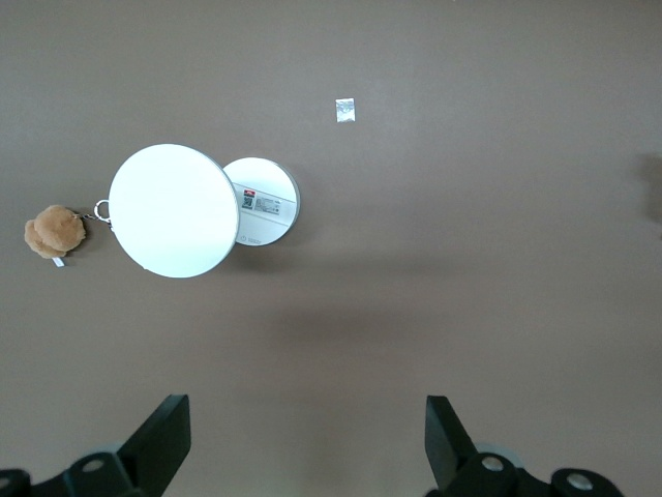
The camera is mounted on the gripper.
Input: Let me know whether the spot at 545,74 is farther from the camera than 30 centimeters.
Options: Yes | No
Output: Yes
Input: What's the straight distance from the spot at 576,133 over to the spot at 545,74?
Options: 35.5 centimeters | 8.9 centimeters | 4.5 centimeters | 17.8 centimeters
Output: 8.9 centimeters
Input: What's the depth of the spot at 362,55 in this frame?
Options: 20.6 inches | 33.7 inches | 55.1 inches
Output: 20.6 inches
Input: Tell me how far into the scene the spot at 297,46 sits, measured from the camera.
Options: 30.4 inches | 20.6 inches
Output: 20.6 inches
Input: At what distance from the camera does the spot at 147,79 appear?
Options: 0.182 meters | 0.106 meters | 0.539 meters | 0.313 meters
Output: 0.539 meters
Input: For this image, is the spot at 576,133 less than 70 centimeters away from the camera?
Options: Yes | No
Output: Yes
